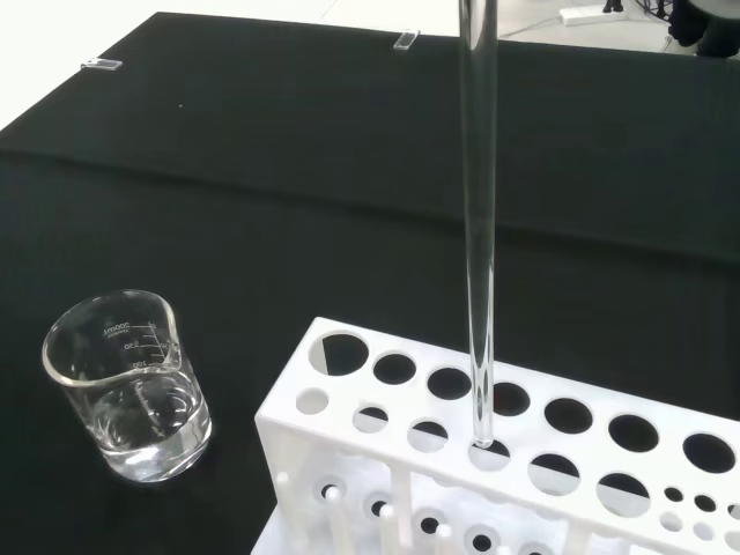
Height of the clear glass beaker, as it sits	9.6 cm.
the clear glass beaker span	11.4 cm.
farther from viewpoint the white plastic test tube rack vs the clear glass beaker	The clear glass beaker.
